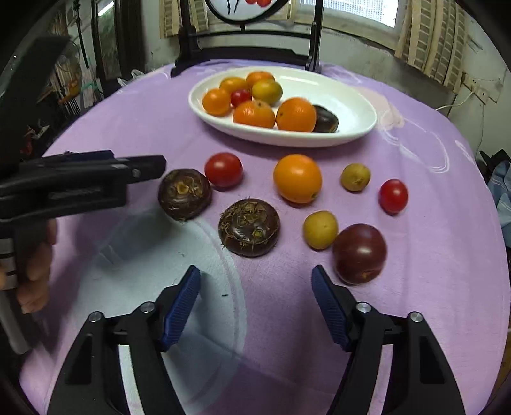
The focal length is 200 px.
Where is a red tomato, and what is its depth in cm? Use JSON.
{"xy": [224, 169], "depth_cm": 15.0}
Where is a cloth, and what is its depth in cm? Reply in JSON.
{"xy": [256, 349], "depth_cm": 10.2}
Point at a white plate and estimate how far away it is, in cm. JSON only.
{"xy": [355, 113], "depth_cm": 22.8}
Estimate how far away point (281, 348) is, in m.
0.102
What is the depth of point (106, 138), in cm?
23.0
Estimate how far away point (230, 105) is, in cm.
21.9
